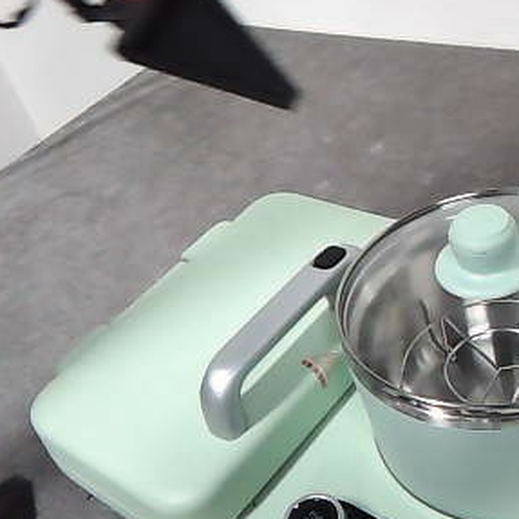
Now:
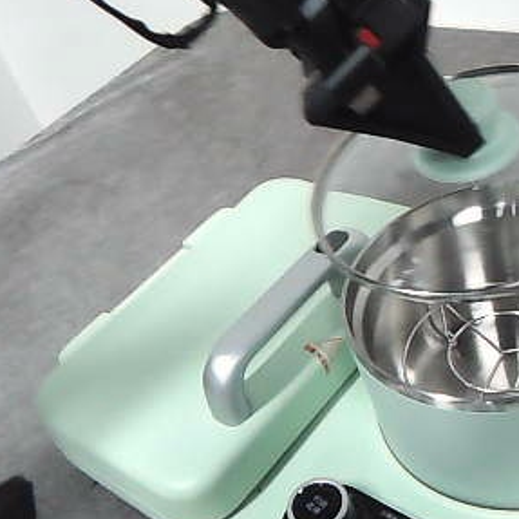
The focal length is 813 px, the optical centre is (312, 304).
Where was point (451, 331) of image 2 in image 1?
[450, 345]
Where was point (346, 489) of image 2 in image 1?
[342, 504]
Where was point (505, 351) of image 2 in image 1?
[502, 368]
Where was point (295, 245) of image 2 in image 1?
[293, 259]
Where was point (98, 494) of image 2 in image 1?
[93, 507]
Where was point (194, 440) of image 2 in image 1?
[190, 454]
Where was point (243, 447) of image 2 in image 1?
[239, 461]
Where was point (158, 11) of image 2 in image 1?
hidden
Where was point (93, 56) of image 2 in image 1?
[93, 69]
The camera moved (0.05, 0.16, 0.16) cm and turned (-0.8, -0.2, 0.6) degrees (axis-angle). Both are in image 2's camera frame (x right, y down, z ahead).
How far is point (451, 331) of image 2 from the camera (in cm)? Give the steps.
Same point in image 1: (450, 345)
Lens distortion: small
With the camera's turn undone = (450, 345) rotated by (0.8, 0.2, -0.6) degrees = (453, 332)
Disparity in x = 453 - 451 = 2 px, too small to triangulate
Depth ≈ 41.0 cm
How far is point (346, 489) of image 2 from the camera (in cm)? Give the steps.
Same point in image 1: (342, 504)
Lens distortion: small
With the camera's turn undone = (342, 504) rotated by (0.8, 0.2, -0.6) degrees = (347, 492)
Disparity in y = 492 - 489 = 3 px, too small to triangulate
Depth ≈ 43.4 cm
